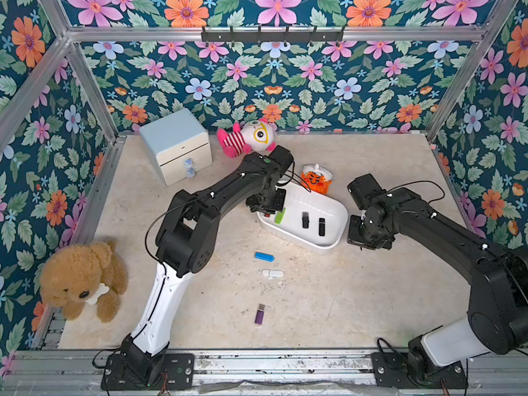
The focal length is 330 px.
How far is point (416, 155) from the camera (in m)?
1.178
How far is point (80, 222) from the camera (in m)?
1.058
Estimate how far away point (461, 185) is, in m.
1.099
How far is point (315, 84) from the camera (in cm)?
111.4
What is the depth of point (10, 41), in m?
0.771
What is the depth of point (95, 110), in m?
1.156
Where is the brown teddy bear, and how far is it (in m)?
(72, 277), 0.699 m
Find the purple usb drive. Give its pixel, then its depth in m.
(258, 318), 0.828 m
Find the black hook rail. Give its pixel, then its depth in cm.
(259, 36), 94.1 cm
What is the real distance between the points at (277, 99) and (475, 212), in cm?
72.4
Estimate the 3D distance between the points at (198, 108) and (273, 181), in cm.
53.6
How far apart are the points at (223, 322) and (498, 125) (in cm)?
91.8
